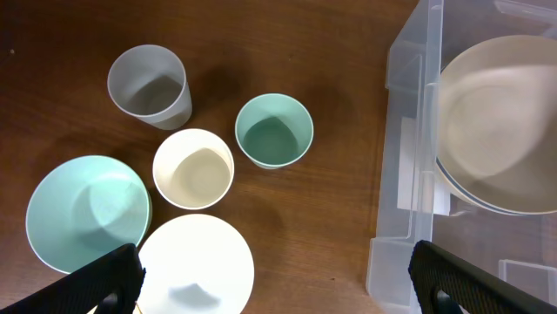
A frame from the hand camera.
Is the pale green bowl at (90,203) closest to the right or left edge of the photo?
left
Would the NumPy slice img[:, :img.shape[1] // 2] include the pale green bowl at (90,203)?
yes
